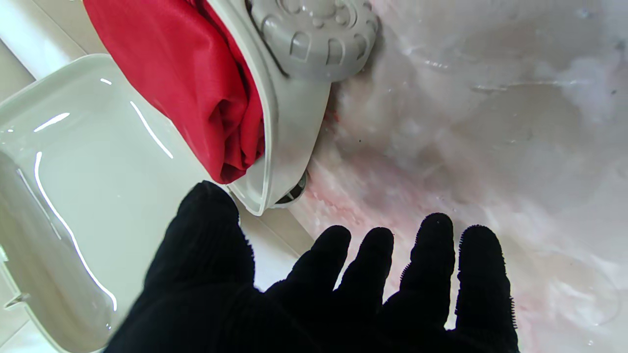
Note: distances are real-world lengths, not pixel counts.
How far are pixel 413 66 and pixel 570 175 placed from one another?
0.079 meters

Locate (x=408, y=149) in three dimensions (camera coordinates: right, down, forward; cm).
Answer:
(5.4, -1.8, 15.7)

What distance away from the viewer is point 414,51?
0.124 meters

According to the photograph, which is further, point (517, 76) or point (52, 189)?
point (52, 189)

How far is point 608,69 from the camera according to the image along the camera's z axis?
0.268 feet

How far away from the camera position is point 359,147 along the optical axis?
188 mm

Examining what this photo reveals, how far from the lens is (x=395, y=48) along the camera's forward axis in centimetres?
13.0

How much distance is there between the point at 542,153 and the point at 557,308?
0.307 ft

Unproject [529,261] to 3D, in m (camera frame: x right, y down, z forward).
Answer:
(0.110, 0.042, 0.138)

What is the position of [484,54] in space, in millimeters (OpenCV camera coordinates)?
(65, -50, 105)

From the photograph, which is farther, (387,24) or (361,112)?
(361,112)

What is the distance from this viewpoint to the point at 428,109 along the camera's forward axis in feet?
0.441

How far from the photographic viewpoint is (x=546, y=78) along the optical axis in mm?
94

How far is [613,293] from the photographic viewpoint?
0.116 meters

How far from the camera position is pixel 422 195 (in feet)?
0.554

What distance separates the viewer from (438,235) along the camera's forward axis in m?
0.123

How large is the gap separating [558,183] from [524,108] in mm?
35

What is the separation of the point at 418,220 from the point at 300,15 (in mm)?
143

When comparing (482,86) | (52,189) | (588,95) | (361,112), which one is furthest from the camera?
(52,189)

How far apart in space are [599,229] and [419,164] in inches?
3.16

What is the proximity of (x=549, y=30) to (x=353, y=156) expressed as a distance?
0.126 meters

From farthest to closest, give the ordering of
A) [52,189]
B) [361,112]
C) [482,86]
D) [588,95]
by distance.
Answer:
[52,189]
[361,112]
[482,86]
[588,95]

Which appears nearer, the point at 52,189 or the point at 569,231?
the point at 569,231
